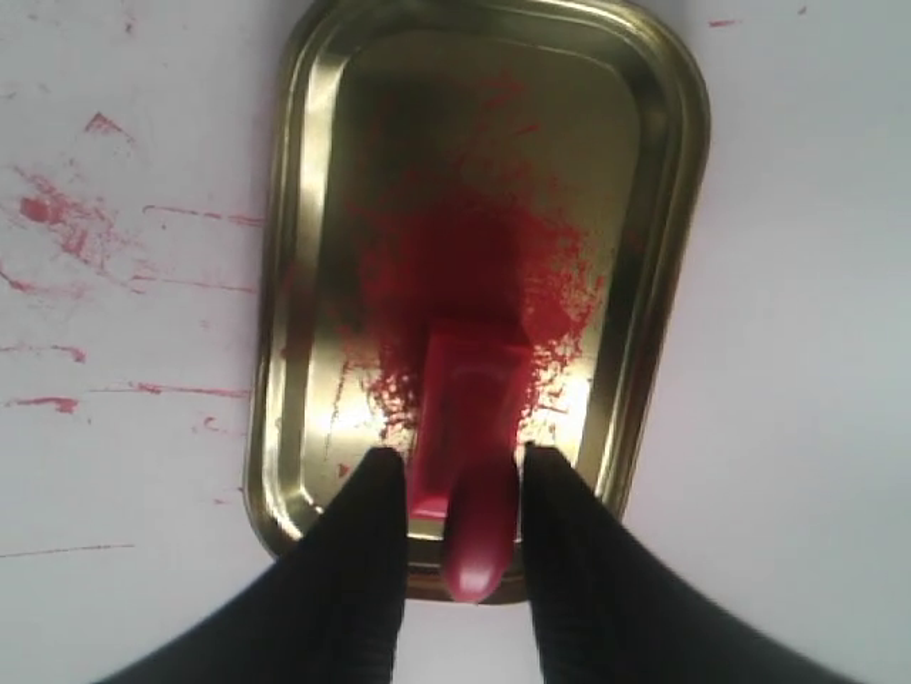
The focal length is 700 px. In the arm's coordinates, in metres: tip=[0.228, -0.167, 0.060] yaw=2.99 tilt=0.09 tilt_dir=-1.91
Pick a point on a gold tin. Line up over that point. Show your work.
Gold tin: pixel (390, 81)
Spot straight below the gripper: (463, 497)
Offset right in the picture: about -0.014 m
Offset up in the picture: about 0.069 m
Picture right, in the arm's axes = (cos(yaw), sin(yaw)) = (cos(2.99), sin(2.99)) = (-0.989, 0.151)
Picture up, in the arm's axes = (-sin(yaw), cos(yaw)) = (-0.151, -0.989)
Move = offset right * picture right + offset up * picture up = -0.014 * (-0.989, 0.151) + 0.069 * (-0.151, -0.989) = (0.003, -0.070) m
New position = tip + move = (0.228, -0.167) + (0.003, -0.070) = (0.231, -0.237) m
Length of the move = sqrt(0.003^2 + (-0.070)^2) = 0.070 m
Lined up before moving (within 0.02 m)? 0.070 >= 0.02, so no
